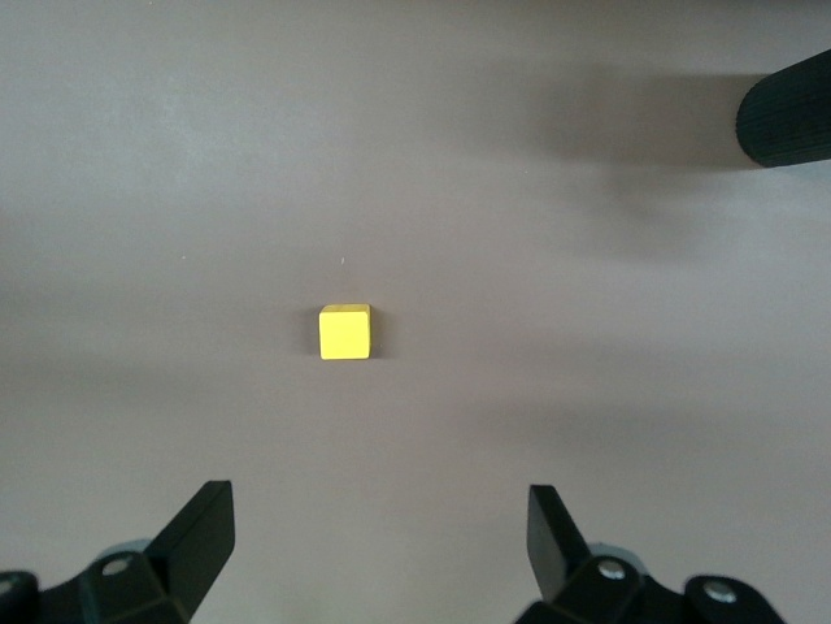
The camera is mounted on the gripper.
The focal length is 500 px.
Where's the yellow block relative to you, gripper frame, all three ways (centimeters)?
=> Left 6.1 cm / up 0.9 cm / forward 35.3 cm
